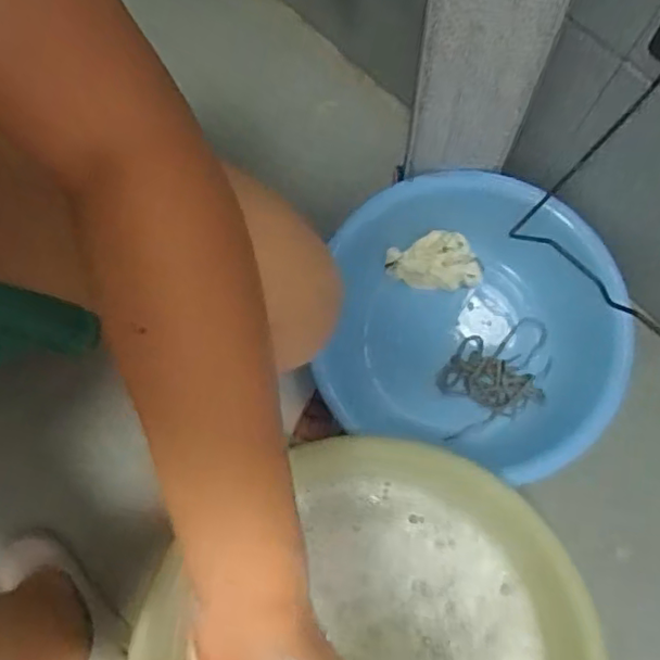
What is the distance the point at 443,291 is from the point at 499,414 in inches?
6.17

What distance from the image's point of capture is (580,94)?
57.7 centimetres

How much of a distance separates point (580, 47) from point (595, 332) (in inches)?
12.71

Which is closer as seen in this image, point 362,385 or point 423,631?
point 423,631

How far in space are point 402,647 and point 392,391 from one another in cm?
27.1

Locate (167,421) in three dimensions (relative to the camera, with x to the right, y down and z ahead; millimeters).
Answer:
(-72, 41, 286)

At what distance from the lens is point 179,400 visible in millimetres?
283

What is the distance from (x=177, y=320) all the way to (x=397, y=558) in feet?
1.437

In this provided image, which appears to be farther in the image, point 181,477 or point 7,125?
point 181,477

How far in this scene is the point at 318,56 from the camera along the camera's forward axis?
818 mm

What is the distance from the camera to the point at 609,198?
663 millimetres

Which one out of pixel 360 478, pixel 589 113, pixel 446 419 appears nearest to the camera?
pixel 589 113

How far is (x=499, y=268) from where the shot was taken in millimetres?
751

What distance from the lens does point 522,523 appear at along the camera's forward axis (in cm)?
57.4

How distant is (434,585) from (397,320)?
0.968 feet

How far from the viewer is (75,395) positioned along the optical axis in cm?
75.5

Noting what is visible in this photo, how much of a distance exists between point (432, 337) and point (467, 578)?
0.905ft

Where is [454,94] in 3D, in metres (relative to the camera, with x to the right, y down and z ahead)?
(0.112, -0.212, 0.580)

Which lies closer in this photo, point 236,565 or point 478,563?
point 236,565

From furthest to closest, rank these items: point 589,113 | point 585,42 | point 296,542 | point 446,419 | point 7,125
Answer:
point 446,419 → point 589,113 → point 585,42 → point 296,542 → point 7,125

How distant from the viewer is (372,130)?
0.809 m

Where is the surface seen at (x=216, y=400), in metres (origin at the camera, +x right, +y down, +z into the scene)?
(-0.050, 0.031, 0.283)

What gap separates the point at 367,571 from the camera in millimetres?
634
